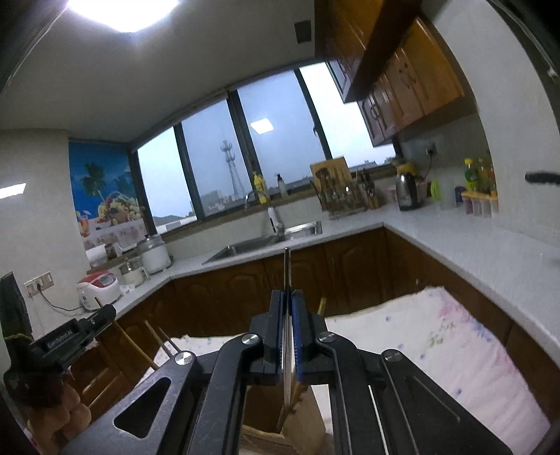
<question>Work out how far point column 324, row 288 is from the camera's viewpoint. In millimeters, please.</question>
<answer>1256mm</answer>
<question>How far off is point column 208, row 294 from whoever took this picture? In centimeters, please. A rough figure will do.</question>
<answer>136cm</answer>
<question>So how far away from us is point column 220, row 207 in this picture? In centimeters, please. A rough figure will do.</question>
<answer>199cm</answer>
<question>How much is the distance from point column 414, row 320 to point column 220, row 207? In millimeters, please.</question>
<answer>1903mm</answer>
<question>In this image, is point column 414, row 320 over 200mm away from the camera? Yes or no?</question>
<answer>Yes</answer>
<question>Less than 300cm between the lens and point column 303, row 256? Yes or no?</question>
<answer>Yes</answer>
